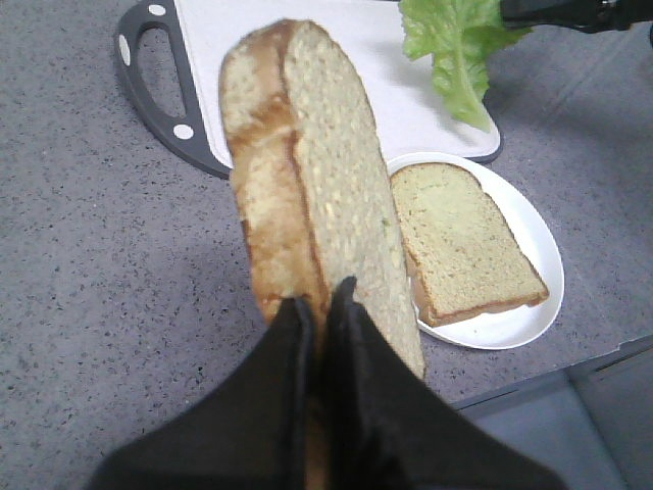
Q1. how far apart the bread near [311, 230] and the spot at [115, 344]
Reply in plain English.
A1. The 3D distance between the bread near [311, 230] and the spot at [115, 344] comes to 9.4 inches.

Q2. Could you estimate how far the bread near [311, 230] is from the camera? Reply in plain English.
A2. In this image, the depth of the bread near [311, 230] is roughly 4.7 inches.

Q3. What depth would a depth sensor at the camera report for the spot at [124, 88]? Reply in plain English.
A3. From the lens, the spot at [124, 88] is about 16.5 inches away.

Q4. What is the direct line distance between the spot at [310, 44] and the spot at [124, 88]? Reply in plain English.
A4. A straight line from the spot at [310, 44] to the spot at [124, 88] would be 12.9 inches long.

